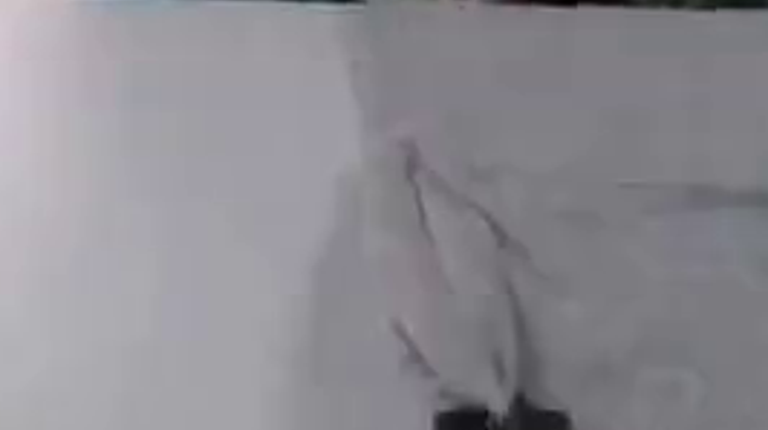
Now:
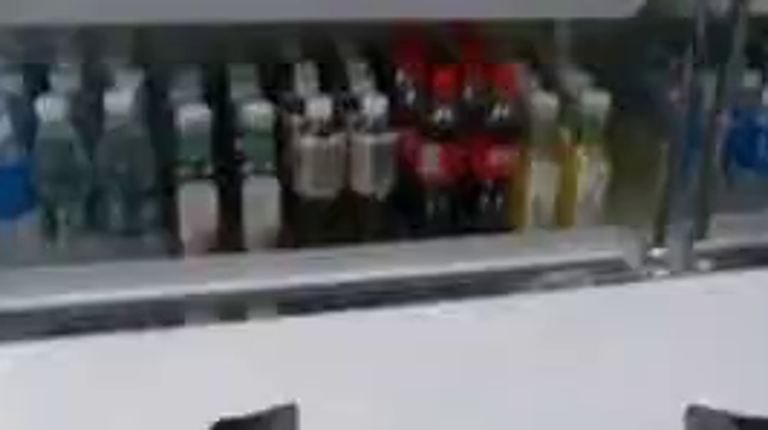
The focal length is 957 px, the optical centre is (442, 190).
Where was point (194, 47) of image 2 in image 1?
out of view
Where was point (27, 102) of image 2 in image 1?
out of view
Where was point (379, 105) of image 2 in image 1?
out of view
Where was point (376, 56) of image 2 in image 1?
out of view
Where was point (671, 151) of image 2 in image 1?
hidden
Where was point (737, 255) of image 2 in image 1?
out of view
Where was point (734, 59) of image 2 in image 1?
out of view
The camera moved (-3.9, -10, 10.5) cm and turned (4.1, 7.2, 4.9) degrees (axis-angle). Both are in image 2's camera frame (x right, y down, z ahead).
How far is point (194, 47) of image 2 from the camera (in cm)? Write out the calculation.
Match in image 1: out of view, so can't triangulate
Estimated depth ≈ 127.2 cm
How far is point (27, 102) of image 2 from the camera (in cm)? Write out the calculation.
Match in image 1: out of view, so can't triangulate
Estimated depth ≈ 110.2 cm
